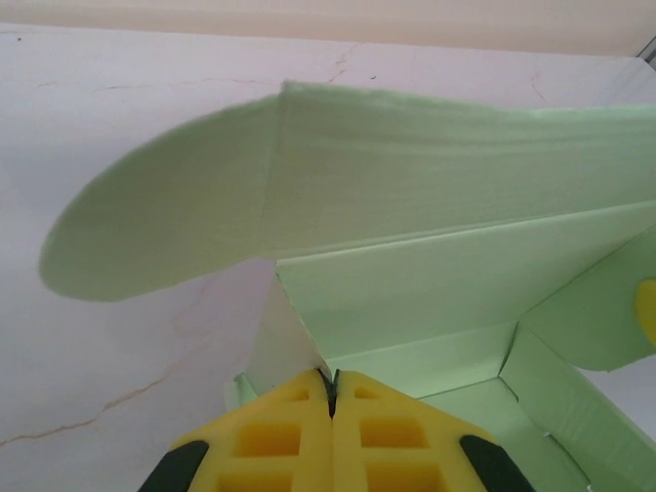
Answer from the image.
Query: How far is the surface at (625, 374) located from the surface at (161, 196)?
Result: 29.5 centimeters
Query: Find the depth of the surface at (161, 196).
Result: 7.1 centimeters
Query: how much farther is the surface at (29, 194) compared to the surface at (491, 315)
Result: 3.4 centimeters
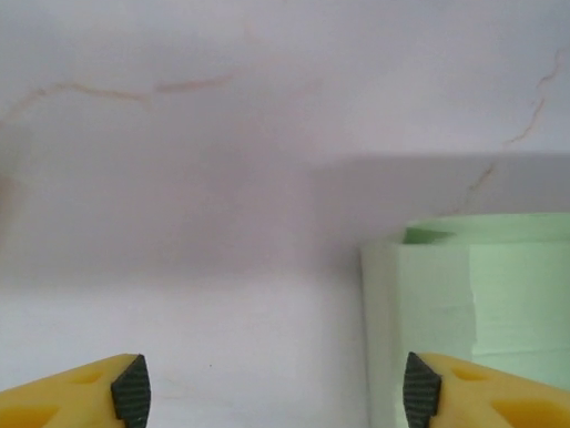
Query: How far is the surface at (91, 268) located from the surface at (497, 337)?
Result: 16.5 centimeters
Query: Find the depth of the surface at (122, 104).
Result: 16.8 centimeters
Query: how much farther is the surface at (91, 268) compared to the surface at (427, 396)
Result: 7.4 centimeters
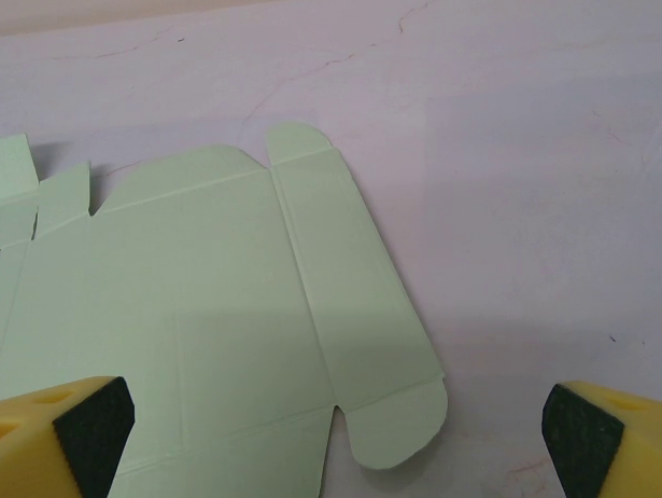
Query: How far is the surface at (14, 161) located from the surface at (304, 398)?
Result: 26.4 centimeters
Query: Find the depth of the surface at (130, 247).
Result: 22.1 centimeters
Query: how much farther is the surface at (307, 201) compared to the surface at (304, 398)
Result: 6.3 centimeters
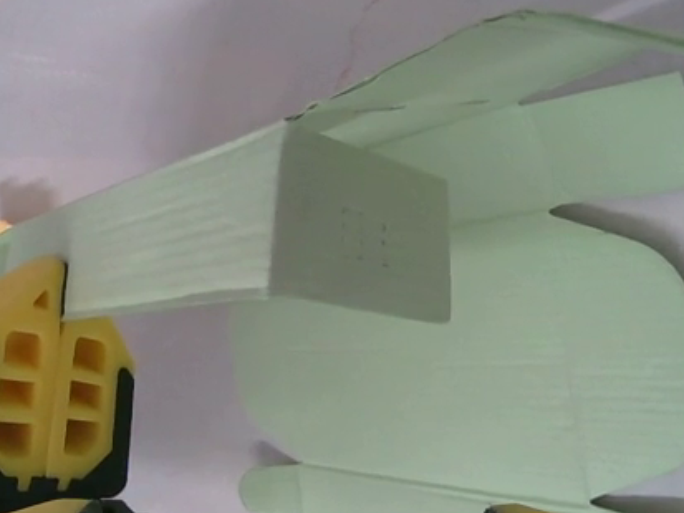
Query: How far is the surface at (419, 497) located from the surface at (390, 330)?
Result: 7.2 centimeters
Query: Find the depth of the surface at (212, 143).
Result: 33.4 centimeters
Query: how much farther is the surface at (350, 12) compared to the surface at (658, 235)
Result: 6.4 centimeters
